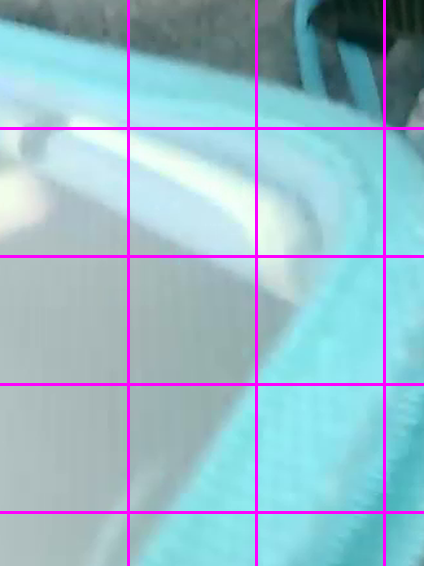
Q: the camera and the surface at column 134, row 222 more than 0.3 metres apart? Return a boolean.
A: false
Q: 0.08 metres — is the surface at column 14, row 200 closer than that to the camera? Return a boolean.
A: false
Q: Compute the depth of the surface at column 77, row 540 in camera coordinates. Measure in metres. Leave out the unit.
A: 0.169
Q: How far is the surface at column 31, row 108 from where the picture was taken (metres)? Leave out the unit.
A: 0.175
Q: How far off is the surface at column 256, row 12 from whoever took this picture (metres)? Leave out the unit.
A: 0.159
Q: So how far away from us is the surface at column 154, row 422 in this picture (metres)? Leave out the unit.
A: 0.163
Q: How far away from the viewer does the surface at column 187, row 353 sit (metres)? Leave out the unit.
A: 0.161
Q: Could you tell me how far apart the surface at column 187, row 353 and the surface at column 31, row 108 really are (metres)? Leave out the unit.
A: 0.088
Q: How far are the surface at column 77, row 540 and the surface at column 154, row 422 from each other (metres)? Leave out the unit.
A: 0.040
